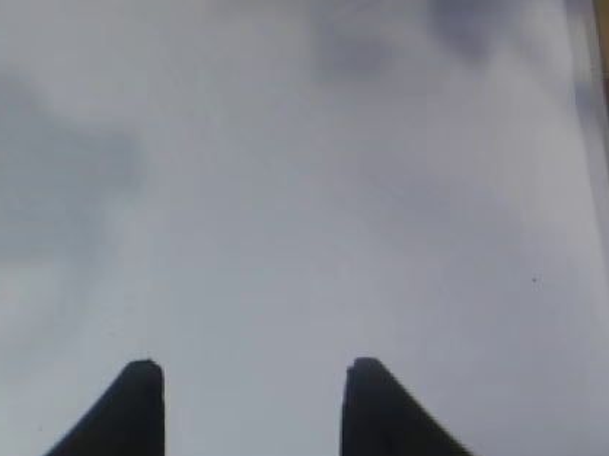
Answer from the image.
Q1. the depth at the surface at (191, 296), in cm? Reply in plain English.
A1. The distance between the lens and the surface at (191, 296) is 24.9 centimetres.

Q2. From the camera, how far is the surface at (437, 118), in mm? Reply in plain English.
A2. Along the camera's viewing axis, the surface at (437, 118) is 261 millimetres out.

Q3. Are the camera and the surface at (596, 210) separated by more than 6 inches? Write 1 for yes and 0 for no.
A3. 1

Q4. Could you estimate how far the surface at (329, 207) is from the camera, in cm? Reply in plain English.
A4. The camera sees the surface at (329, 207) at a depth of 25.6 centimetres.

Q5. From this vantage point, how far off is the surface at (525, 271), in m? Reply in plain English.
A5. The estimated depth of the surface at (525, 271) from the camera is 0.275 metres.

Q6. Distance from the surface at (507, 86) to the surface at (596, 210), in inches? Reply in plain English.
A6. The actual distance between the surface at (596, 210) and the surface at (507, 86) is close to 2.3 inches.

